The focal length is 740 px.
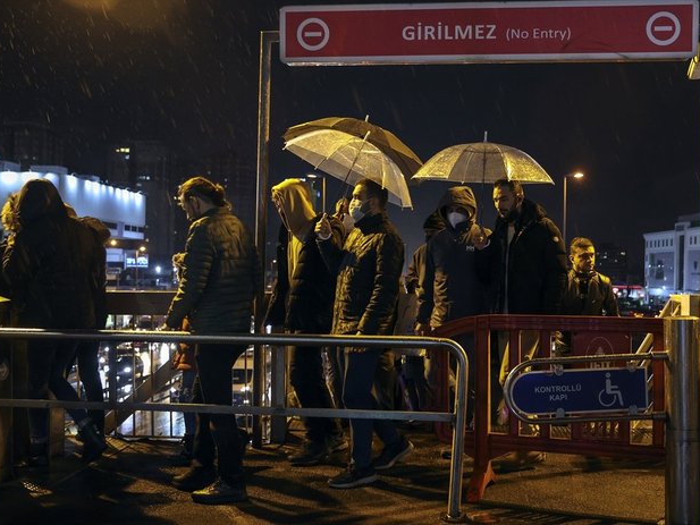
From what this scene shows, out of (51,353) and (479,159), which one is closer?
(51,353)

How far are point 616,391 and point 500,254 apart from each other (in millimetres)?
1765

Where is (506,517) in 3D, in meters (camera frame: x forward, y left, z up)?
(4.61, -0.98, -1.60)

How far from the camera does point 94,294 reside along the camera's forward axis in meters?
6.42

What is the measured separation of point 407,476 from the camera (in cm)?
553

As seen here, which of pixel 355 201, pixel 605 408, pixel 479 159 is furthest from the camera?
pixel 479 159

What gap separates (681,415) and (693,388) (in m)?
0.17

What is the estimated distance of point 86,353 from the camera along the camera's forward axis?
6548mm

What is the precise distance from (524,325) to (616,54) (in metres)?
2.43

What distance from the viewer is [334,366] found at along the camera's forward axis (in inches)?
236

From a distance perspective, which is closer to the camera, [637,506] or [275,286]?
[637,506]

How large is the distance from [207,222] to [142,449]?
8.21 feet

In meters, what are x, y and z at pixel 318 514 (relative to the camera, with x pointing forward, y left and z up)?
(4.71, 0.20, -1.61)

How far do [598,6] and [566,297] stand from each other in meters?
2.82

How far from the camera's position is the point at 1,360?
5.32m

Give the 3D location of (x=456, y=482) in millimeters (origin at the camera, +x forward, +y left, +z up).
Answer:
(4472, -650, -1341)

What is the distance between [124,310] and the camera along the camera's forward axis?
6.82 meters

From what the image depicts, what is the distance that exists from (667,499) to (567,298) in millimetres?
3233

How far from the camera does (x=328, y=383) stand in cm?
627

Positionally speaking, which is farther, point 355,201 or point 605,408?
point 355,201

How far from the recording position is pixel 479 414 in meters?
5.09

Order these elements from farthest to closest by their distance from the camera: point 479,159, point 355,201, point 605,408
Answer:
point 479,159 > point 355,201 > point 605,408

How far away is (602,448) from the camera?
4.91m
